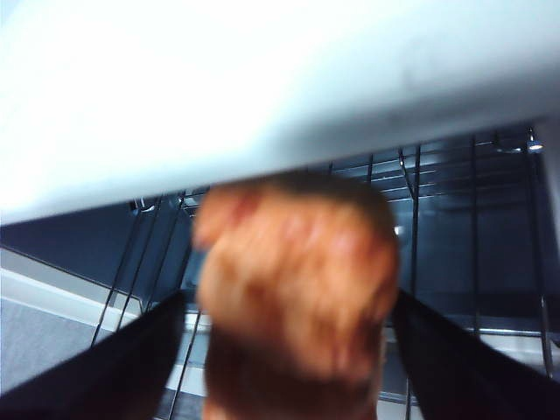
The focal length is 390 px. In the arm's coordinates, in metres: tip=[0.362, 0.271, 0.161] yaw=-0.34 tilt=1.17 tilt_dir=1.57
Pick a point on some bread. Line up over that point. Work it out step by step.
Bread: at (293, 290)
Spot straight below the gripper: (290, 303)
Offset right in the image: about 0.017 m
Offset up in the image: about -0.010 m (measured in the arm's xy plane; from this camera angle, the point appears above the landing spot)
Image right, in the arm's axes = (cos(yaw), sin(yaw)) = (cos(-0.34), sin(-0.34)) = (0.943, -0.333)
Image up, in the arm's axes = (-sin(yaw), cos(yaw)) = (0.333, 0.943)
Move = offset right * image right + offset up * image up = 0.017 * (0.943, -0.333) + (-0.010) * (0.333, 0.943) = (0.013, -0.015) m
New position = tip + move = (0.362, 0.271) + (0.013, -0.015) = (0.375, 0.256) m
Length of the move = sqrt(0.013^2 + (-0.015)^2) = 0.01985 m
Lined up already (within 0.02 m)? 0.01985 < 0.02, so yes
